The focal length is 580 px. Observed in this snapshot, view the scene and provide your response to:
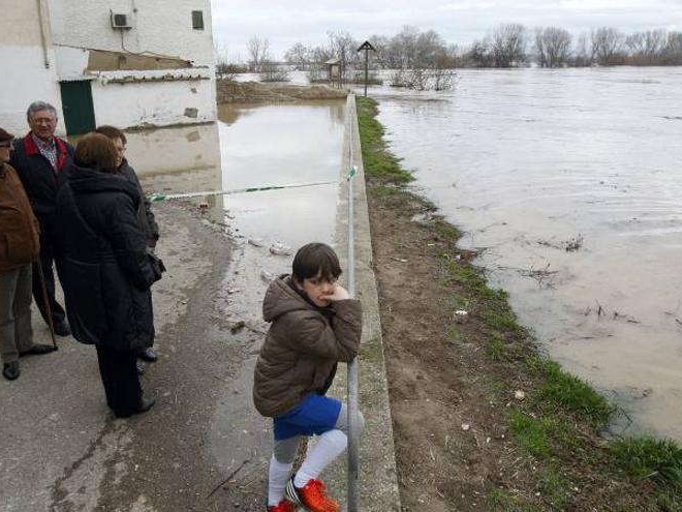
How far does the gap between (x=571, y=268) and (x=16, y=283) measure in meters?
6.39

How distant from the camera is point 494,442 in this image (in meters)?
4.00

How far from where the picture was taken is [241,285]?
621 cm

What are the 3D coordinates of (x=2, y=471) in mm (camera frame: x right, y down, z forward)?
(-1954, 1241, 3354)

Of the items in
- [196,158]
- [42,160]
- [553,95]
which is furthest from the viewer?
[553,95]

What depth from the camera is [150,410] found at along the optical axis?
3.96 m

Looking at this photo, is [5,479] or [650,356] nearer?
[5,479]

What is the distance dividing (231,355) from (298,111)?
82.3 feet

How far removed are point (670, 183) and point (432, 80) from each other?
3445 cm

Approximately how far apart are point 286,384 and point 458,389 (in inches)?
89.9

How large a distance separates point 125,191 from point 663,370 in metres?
4.74

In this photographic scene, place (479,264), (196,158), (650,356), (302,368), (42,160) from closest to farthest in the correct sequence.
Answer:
(302,368), (42,160), (650,356), (479,264), (196,158)

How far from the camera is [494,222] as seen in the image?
385 inches

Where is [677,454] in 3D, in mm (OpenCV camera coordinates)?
(2273, 1341, 3968)

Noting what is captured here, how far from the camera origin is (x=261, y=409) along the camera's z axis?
2.74 metres

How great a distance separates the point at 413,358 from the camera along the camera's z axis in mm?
5018

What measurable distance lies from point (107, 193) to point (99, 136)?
34cm

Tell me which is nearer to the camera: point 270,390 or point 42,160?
point 270,390

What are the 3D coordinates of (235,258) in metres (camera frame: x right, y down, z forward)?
(-1.29, 0.03, 7.12)

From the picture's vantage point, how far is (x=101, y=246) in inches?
129

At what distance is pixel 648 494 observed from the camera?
3652 mm

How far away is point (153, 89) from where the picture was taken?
19.6 m

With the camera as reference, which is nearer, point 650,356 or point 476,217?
point 650,356
